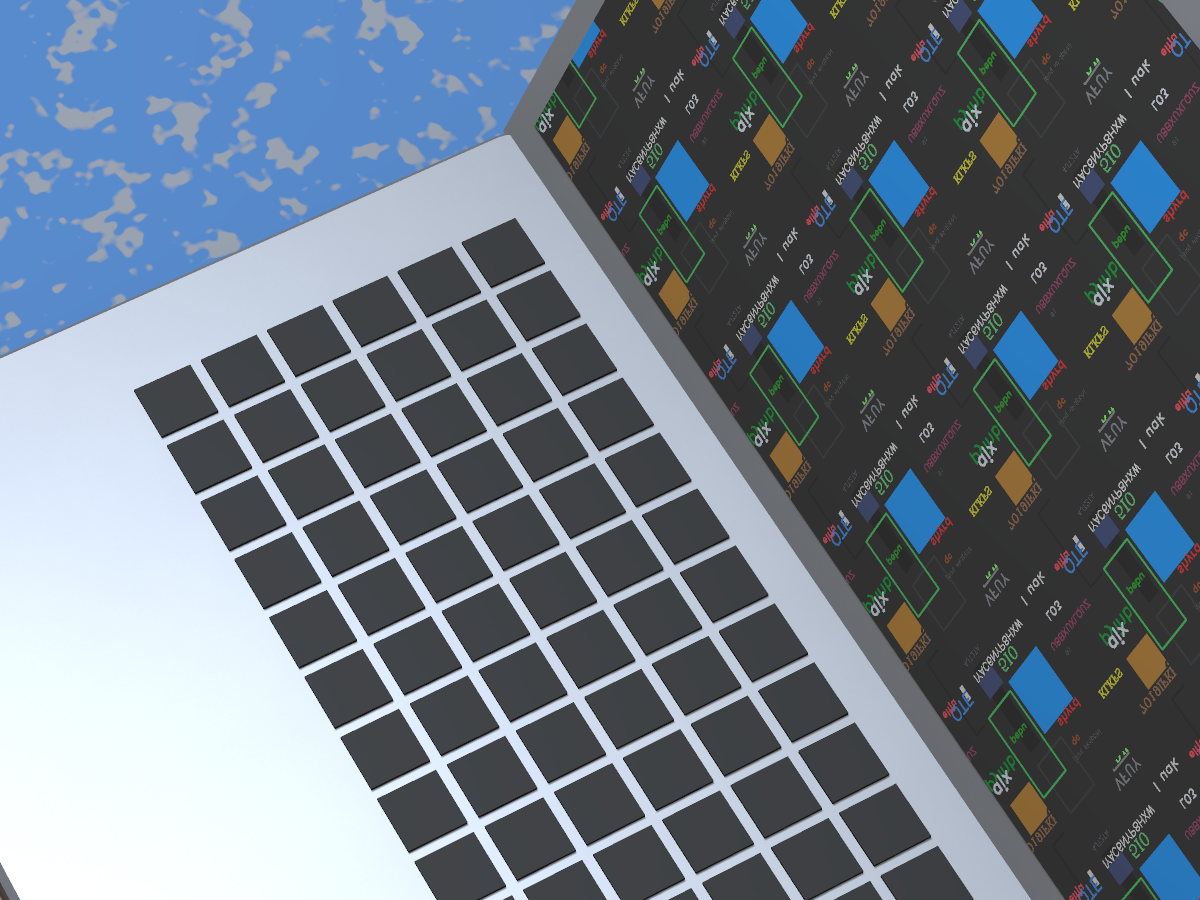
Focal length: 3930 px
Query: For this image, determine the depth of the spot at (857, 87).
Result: about 941 mm
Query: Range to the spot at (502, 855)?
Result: about 934 mm
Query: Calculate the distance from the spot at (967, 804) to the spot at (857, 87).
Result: about 174 mm
